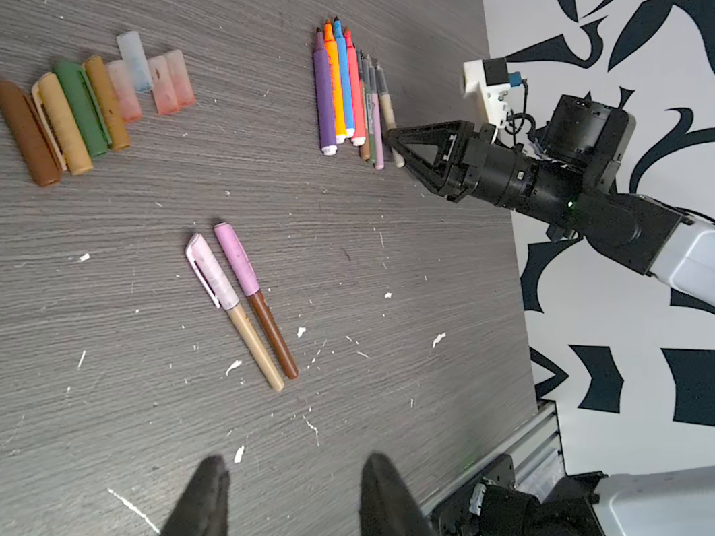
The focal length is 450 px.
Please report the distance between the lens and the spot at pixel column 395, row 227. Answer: 536 millimetres
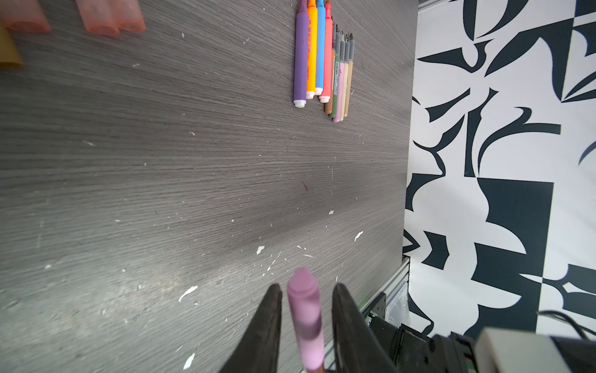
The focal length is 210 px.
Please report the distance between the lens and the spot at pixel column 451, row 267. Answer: 606 millimetres
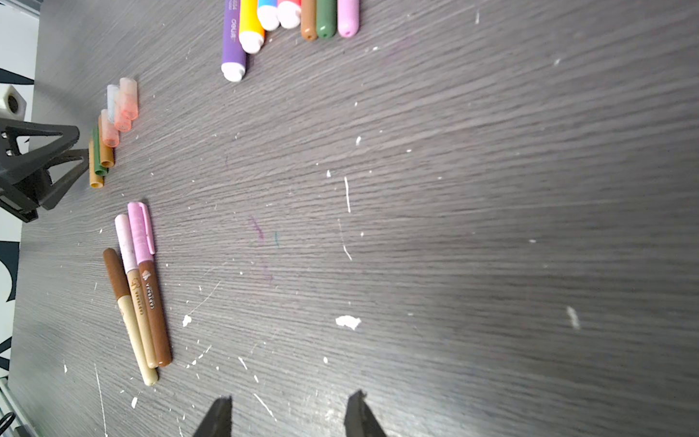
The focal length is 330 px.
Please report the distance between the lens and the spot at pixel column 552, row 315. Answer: 118 millimetres
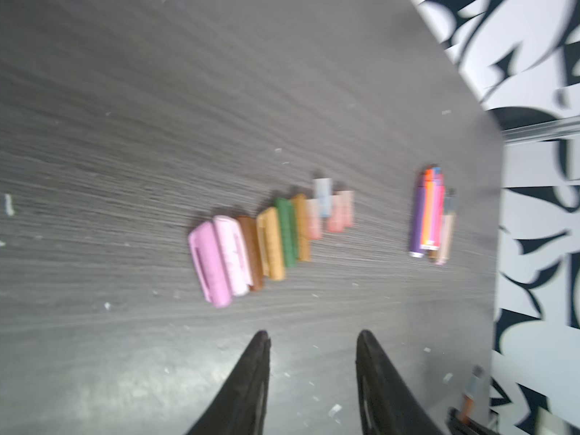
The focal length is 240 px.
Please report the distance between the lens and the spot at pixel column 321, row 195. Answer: 237 millimetres
